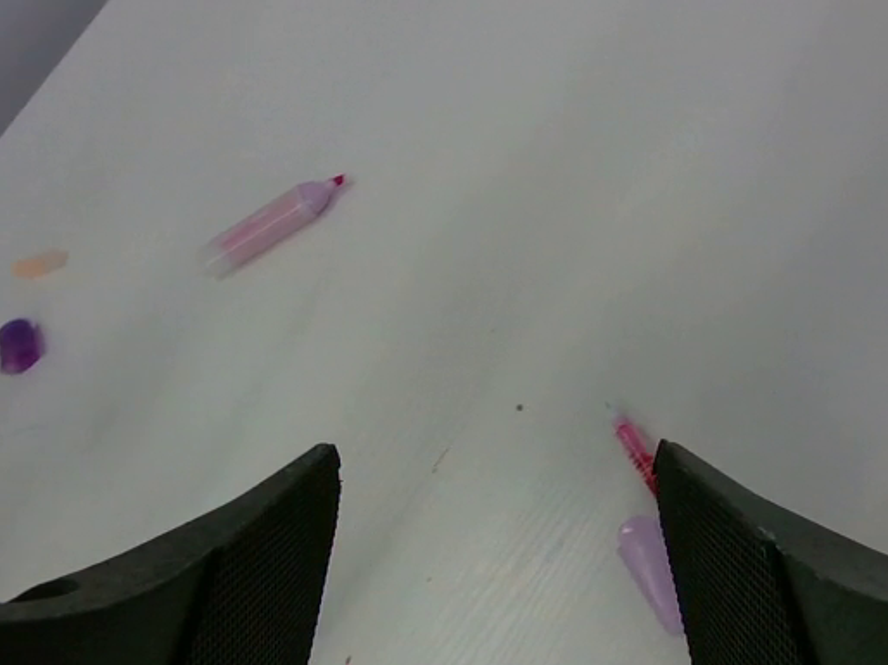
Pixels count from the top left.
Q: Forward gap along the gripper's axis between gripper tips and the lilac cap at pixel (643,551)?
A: 0.033 m
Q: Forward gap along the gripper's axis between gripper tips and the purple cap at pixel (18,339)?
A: 0.226 m
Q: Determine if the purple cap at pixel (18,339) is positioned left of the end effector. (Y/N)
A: Y
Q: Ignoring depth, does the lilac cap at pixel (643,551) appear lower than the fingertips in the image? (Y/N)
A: Y
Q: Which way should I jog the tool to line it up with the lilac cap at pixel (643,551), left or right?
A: right
